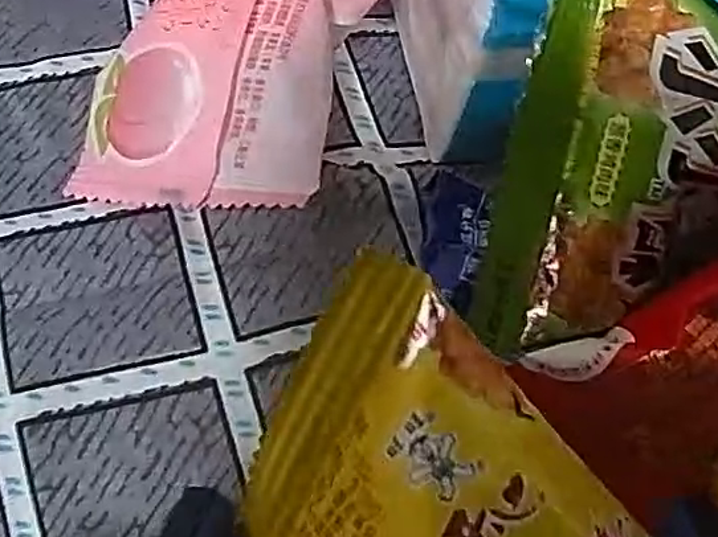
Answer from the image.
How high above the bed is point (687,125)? 0.055 metres.
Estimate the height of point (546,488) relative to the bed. 0.047 metres.
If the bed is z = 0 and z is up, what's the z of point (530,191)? 0.039 metres.
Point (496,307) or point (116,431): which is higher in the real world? Point (496,307).
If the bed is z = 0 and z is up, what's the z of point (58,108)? 0.000 metres.
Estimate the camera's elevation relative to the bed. 0.135 metres.
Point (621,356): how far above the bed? 0.033 metres.
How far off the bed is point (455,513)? 0.047 metres.
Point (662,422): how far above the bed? 0.030 metres.
